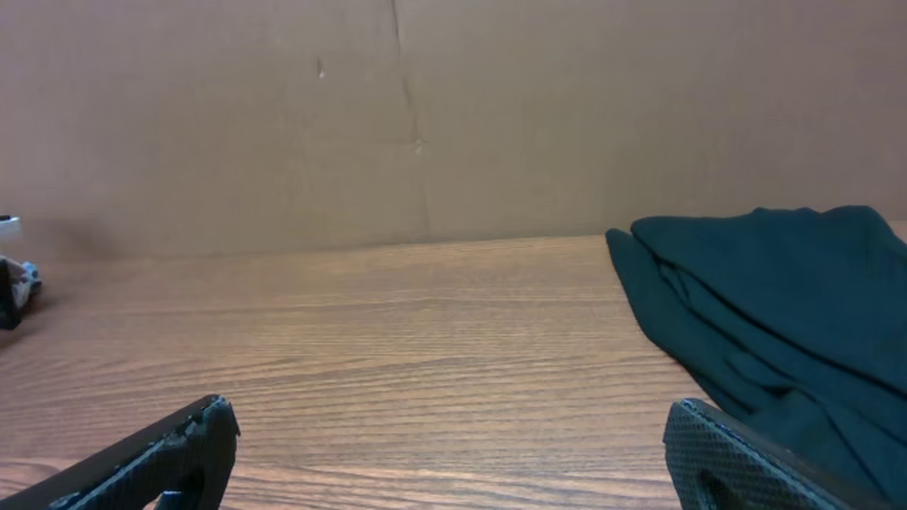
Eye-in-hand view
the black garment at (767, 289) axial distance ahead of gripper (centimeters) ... 29.6
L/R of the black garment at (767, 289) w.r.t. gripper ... right
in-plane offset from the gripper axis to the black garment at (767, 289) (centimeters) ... 28.9 right; 13.2 down
